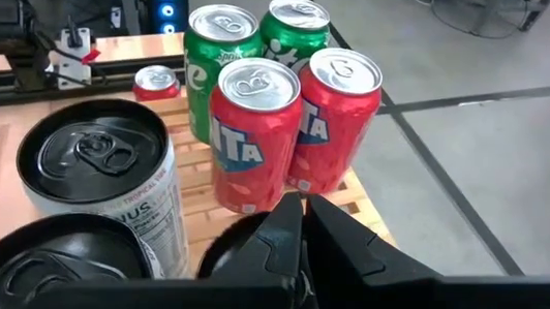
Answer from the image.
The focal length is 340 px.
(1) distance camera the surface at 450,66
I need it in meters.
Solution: 2.44 m
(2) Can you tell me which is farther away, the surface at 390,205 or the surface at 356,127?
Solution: The surface at 390,205
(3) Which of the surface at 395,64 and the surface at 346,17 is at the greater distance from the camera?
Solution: The surface at 346,17
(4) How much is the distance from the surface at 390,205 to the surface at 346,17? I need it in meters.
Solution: 1.82 m
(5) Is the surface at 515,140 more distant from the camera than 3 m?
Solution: No
